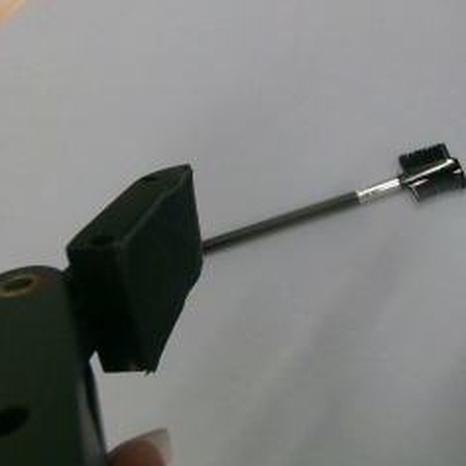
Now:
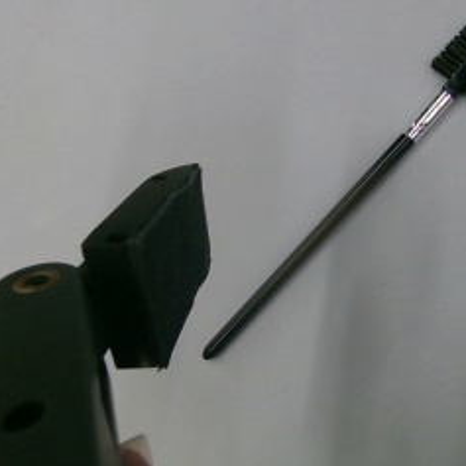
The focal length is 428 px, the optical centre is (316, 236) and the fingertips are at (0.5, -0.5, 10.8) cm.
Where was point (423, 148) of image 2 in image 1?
[364, 208]
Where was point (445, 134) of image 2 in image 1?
[384, 207]
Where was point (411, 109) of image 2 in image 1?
[374, 177]
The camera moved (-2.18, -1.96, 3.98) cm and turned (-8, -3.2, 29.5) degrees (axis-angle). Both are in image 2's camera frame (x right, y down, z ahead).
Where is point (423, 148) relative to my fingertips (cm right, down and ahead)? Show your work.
Same point in image 1: (364, 208)
Lens distortion: small
Corrected for the turn = (364, 208) rotated by (8, 3.2, -29.5) degrees = (353, 122)
Disparity in x = 353 - 423 = -70 px
Pixels from centre = 353 - 316 = 37 px
Depth = (focal length · move right - pixels from centre · move ahead) / disparity = (428 · (-2.18) - 37 · 3.98) / (-70) = (-933.04 - 147.26) / (-70) = -1080.3 / (-70) = 15.4 cm
Right of the camera = (x - centre x) · depth / focal length = (423 - 316) · 15.4 / 428 = 3.9 cm
Down from the camera = (y - centre y) · depth / focal length = (148 - 236) · 15.4 / 428 = -3.2 cm
Offset = (right, down, depth) - fingertips = (3.9, -3.2, 15.4) - (0.5, -0.5, 10.8) = (3.4, -2.7, 4.6) cm
If I closed now, would that point be between the fingertips? no
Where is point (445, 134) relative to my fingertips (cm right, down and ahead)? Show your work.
Same point in image 1: (384, 207)
Lens distortion: small
Corrected for the turn = (384, 207) rotated by (8, 3.2, -29.5) degrees = (370, 111)
Disparity in x = 370 - 445 = -75 px
Pixels from centre = 370 - 316 = 54 px
Depth = (focal length · move right - pixels from centre · move ahead) / disparity = (428 · (-2.18) - 54 · 3.98) / (-75) = (-933.04 - 214.92) / (-75) = -1147.96 / (-75) = 15.3 cm
Right of the camera = (x - centre x) · depth / focal length = (445 - 316) · 15.3 / 428 = 4.6 cm
Down from the camera = (y - centre y) · depth / focal length = (134 - 236) · 15.3 / 428 = -3.6 cm
Offset = (right, down, depth) - fingertips = (4.6, -3.6, 15.3) - (0.5, -0.5, 10.8) = (4.1, -3.1, 4.5) cm
If I closed now, would that point be between the fingertips? no
